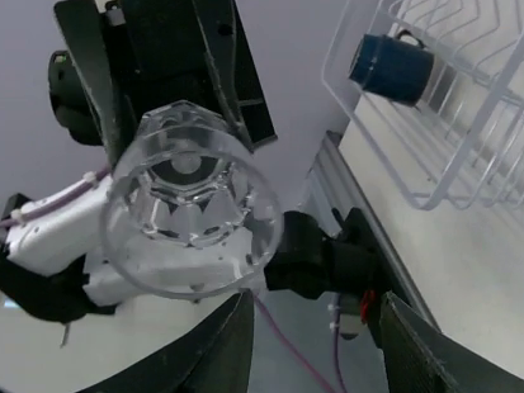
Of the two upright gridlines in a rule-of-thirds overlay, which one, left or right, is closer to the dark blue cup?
right

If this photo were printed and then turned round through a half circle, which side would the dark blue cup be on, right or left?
left

